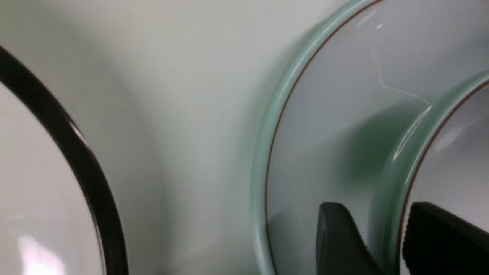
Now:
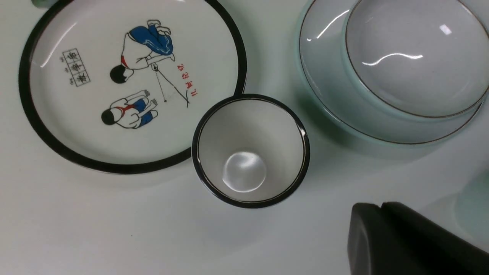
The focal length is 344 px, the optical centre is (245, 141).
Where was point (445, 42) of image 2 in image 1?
out of view
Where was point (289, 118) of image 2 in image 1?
out of view
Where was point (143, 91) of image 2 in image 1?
out of view
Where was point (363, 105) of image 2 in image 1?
out of view
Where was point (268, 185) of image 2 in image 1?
out of view
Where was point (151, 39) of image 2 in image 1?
out of view
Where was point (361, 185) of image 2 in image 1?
out of view
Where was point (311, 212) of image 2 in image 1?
out of view
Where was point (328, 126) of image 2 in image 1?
out of view
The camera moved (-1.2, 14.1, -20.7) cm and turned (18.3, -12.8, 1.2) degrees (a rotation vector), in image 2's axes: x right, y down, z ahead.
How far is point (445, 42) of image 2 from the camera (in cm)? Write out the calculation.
Match in image 1: out of view, so can't triangulate
Estimated depth: about 30.9 cm
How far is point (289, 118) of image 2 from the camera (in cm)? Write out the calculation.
Match in image 1: out of view, so can't triangulate
Estimated depth: about 23.1 cm
